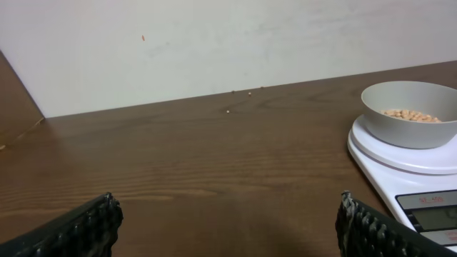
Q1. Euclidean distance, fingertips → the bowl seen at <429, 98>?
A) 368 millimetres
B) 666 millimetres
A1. A

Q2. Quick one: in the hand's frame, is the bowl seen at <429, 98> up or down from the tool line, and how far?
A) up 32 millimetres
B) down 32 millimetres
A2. B

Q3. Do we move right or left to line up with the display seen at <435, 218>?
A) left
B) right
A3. B

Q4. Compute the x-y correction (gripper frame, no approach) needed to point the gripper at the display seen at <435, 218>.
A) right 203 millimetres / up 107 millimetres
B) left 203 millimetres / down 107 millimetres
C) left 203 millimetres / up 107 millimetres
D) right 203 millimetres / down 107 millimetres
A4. D

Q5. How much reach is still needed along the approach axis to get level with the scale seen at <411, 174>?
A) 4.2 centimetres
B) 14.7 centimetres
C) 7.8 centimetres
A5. B

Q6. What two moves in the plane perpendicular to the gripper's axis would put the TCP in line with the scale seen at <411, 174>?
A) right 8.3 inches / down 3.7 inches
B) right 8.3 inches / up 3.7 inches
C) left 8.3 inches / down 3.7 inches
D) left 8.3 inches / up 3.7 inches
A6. A

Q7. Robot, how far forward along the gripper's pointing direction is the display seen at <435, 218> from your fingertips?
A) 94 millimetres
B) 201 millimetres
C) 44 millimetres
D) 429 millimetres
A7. A

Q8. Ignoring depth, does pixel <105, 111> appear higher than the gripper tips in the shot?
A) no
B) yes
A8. B

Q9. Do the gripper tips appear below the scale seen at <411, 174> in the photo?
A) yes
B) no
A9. A

